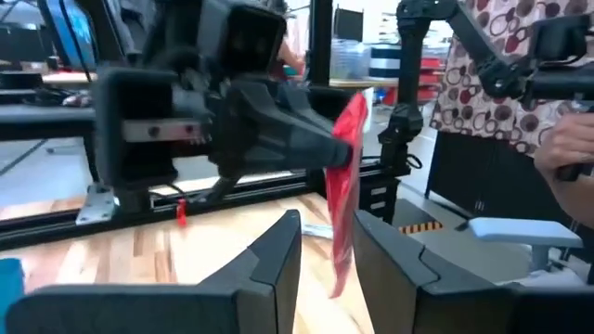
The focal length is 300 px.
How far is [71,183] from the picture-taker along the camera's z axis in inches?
105.24

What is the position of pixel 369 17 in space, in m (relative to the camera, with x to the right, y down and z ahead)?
(0.901, -1.961, 3.837)

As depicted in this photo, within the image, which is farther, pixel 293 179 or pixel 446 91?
pixel 446 91

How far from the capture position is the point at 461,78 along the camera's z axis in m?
2.28

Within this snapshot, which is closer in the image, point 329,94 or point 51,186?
point 329,94

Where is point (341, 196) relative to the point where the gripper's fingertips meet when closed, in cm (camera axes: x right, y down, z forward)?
(1.1, -0.6, 4.2)

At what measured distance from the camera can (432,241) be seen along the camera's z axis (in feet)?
6.69

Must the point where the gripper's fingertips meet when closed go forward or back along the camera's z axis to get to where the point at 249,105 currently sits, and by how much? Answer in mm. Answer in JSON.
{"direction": "forward", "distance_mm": 60}

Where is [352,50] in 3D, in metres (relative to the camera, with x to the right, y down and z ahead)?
(0.367, -0.833, 2.093)

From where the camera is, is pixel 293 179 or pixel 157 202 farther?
pixel 293 179

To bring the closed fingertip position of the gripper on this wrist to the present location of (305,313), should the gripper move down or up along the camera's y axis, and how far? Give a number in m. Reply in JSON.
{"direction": "down", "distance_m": 0.147}

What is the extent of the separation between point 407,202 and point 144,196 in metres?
2.42

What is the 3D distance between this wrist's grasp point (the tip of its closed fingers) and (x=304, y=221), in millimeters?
445

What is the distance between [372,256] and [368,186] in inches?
25.87

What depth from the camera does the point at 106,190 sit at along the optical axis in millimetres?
590

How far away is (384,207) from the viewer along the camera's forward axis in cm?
76.1

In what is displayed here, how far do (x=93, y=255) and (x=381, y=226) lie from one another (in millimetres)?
490

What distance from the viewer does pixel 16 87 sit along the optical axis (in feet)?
2.98

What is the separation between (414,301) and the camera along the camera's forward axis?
0.06 m

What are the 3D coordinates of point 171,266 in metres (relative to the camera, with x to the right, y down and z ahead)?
(-0.180, 0.136, 0.419)

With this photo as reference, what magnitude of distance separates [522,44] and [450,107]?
737 mm

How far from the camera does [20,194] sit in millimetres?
2442

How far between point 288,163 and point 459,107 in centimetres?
254.0

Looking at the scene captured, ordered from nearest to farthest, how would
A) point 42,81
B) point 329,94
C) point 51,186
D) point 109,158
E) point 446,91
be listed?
1. point 109,158
2. point 329,94
3. point 42,81
4. point 446,91
5. point 51,186

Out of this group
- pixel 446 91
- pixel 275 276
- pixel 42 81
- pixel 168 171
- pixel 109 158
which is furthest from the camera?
pixel 446 91

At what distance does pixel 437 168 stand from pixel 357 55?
1236 millimetres

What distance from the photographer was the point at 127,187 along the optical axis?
152 millimetres
